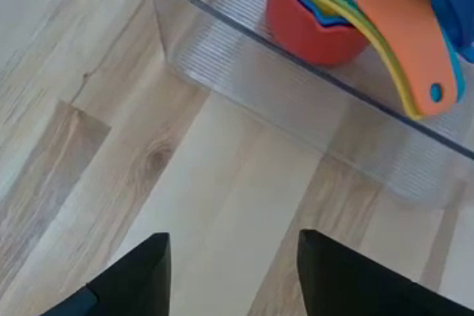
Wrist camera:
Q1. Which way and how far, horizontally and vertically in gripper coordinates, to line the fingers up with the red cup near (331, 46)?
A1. Right 0.080 m, up 0.041 m

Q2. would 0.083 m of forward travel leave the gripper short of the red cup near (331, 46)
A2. Yes

